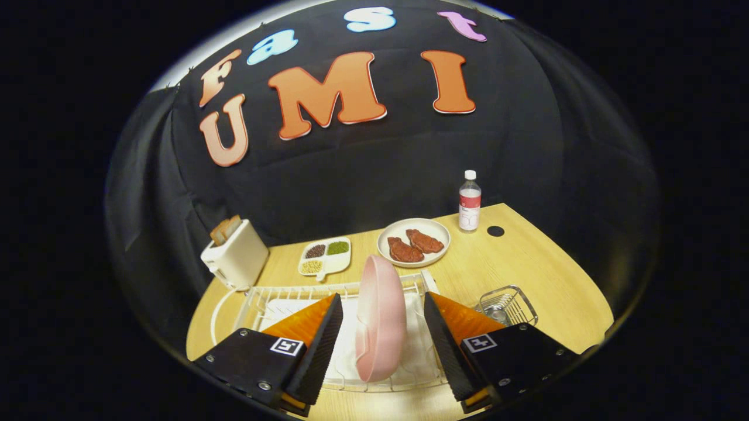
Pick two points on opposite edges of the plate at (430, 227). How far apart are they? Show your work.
True span ≈ 19.7 cm
Opposite edges: (377, 242), (449, 242)
Span in pixels = 449 - 377 = 72 px
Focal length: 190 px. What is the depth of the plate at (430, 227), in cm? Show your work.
Distance from the camera = focal length · true span / span in pixels = 190 · 19.7 / 72 = 52.0 cm
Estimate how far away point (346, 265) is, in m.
0.462
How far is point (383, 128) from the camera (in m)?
0.517
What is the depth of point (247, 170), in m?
0.557
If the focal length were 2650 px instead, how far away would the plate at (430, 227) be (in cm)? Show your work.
Distance from the camera = focal length · true span / span in pixels = 2650 · 19.7 / 72 = 725.1 cm
